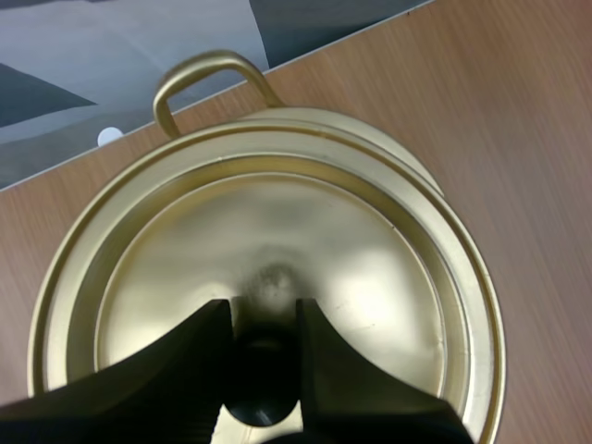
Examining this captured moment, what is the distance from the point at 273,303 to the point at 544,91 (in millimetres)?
232

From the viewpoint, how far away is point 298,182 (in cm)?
14.3

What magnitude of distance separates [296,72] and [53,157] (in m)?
0.201

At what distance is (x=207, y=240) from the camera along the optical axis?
0.471ft

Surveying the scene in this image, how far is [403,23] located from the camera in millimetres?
242

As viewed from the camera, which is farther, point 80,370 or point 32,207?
point 32,207

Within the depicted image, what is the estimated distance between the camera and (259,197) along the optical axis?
14.3cm

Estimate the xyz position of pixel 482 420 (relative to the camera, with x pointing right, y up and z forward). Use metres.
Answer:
(0.066, -0.073, 0.130)

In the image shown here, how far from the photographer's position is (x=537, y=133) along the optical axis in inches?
9.44

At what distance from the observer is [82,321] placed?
137 mm

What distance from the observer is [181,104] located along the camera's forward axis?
0.816ft

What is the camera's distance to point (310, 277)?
0.143 metres

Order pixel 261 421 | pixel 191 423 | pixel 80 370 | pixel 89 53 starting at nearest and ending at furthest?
pixel 191 423 → pixel 261 421 → pixel 80 370 → pixel 89 53

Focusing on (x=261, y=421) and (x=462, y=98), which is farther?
(x=462, y=98)

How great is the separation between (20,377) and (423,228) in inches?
11.63

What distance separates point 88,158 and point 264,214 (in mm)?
178

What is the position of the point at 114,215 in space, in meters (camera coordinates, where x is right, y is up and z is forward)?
(-0.072, 0.002, 0.137)

